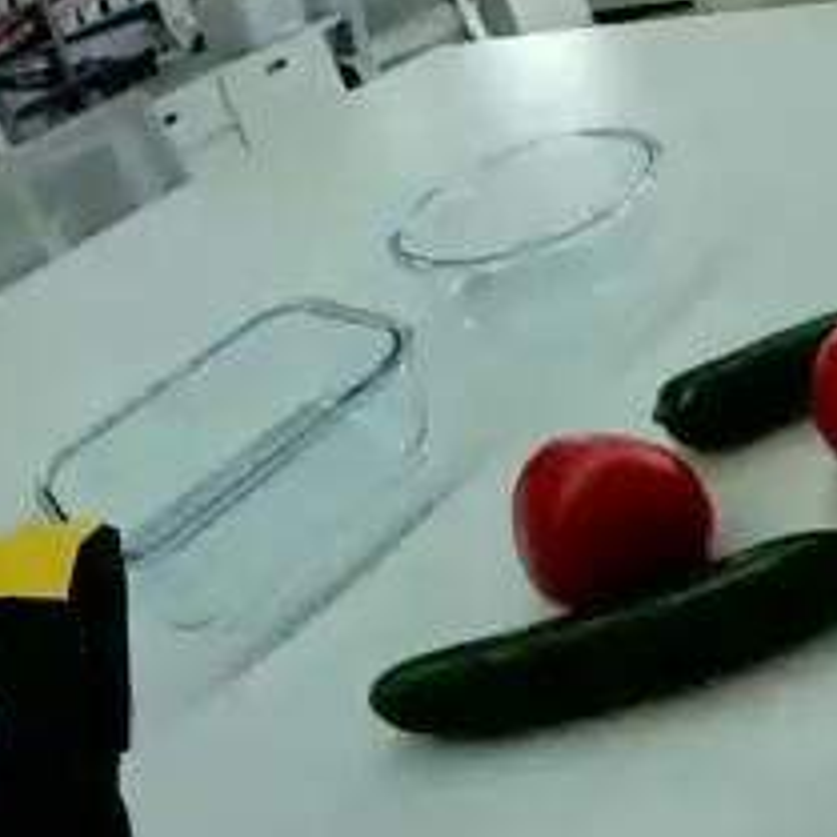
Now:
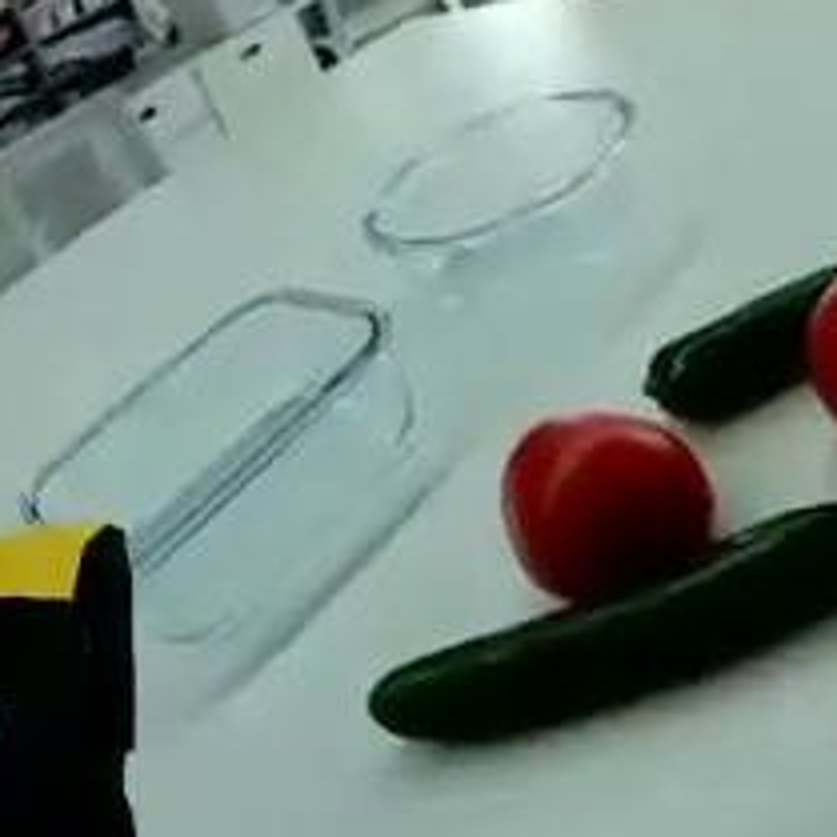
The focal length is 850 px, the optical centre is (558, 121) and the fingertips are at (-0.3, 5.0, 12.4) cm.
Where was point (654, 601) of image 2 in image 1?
[654, 611]
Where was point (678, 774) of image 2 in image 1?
[670, 777]
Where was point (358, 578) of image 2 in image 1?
[364, 579]
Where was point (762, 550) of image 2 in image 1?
[759, 570]
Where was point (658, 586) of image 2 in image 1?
[659, 597]
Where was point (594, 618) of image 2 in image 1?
[593, 625]
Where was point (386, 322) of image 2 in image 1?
[407, 337]
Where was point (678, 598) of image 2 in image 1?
[677, 610]
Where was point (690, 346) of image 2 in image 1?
[700, 377]
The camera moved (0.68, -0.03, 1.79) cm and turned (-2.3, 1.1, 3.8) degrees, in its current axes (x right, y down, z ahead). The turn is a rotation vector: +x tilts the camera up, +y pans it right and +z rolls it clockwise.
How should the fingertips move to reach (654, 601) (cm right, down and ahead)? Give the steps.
Same point in image 1: (654, 611)
Lens distortion: too large to triangulate
Estimated depth: about 21.8 cm
Right of the camera: about 2.8 cm
Down from the camera: about 14.0 cm
From the fingertips = (right, down, depth) - fingertips = (2.8, 14.0, 21.8) - (-0.3, 5.0, 12.4) = (3.1, 9.0, 9.4) cm
Between the fingers? no
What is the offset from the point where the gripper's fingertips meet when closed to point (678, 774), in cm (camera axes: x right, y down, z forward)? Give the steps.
Same point in image 1: (670, 777)
Lens distortion: noticeable, but triangulation still works here
With the camera's turn undone = (670, 777) rotated by (2.3, -1.1, -3.8) degrees = (691, 715)
Shift in y = 715 - 774 = -59 px
Pixels from centre = 715 - 121 = 594 px
Depth = (focal length * move down - pixels from centre * move ahead) / shift = (850 * (-0.03) - 594 * 1.79) / (-59) = (-25.5 - 1063.26) / (-59) = -1088.76 / (-59) = 18.5 cm
Right of the camera: about 3.4 cm
Down from the camera: about 18.4 cm
From the fingertips = (right, down, depth) - fingertips = (3.4, 18.4, 18.5) - (-0.3, 5.0, 12.4) = (3.7, 13.4, 6.1) cm
Between the fingers? no
